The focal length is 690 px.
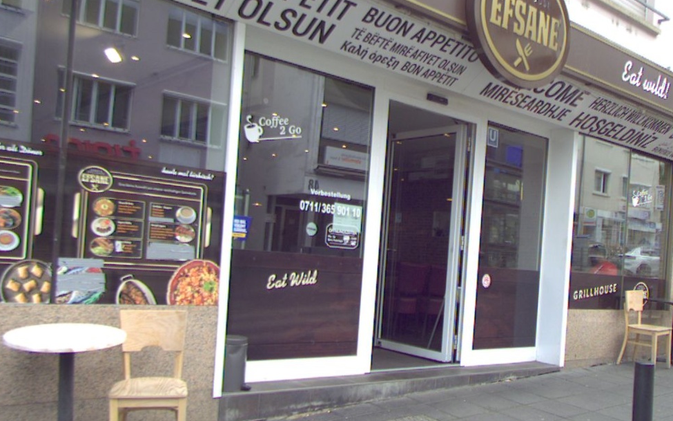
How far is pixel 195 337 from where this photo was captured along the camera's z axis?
14.8ft

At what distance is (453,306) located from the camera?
6.64 meters

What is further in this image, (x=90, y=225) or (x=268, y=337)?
(x=268, y=337)

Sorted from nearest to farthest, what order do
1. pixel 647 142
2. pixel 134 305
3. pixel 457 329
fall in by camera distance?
pixel 134 305, pixel 457 329, pixel 647 142

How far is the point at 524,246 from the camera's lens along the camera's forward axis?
24.9ft

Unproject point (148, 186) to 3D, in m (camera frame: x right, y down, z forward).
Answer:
(-1.16, -0.14, 4.33)

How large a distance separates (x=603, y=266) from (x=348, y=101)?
389 cm

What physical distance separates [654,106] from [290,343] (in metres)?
4.75

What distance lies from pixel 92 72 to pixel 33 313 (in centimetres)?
366

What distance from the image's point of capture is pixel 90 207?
4128 mm

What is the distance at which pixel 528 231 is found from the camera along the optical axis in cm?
758

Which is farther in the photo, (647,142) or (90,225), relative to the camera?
(647,142)

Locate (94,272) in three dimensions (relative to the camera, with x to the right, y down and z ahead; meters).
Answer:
(-1.43, 0.36, 4.13)

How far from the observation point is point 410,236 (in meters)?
12.4

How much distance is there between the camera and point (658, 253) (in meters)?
8.87

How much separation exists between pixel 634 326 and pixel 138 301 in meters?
5.75

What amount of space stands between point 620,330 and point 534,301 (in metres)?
1.34

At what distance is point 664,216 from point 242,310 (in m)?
6.33

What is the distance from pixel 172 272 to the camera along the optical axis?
441cm

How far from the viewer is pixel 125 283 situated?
425 centimetres

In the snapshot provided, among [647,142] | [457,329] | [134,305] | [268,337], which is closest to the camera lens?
[134,305]

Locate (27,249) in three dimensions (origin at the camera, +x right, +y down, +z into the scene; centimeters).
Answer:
(-170, 22, 388)

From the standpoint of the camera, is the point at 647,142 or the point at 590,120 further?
the point at 647,142
